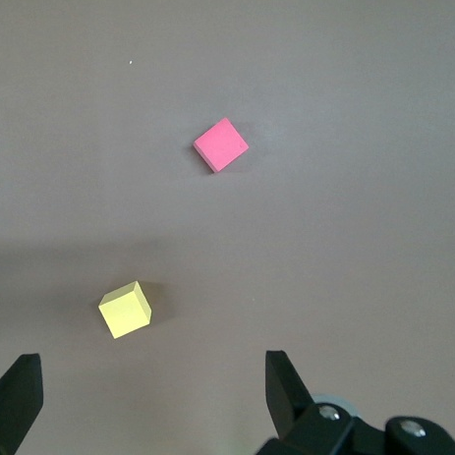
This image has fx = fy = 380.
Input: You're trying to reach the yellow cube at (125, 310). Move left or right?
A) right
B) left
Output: B
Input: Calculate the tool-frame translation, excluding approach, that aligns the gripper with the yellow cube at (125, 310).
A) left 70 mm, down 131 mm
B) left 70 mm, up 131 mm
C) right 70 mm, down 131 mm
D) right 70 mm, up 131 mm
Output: A
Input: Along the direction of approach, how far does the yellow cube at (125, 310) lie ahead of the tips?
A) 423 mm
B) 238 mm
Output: A
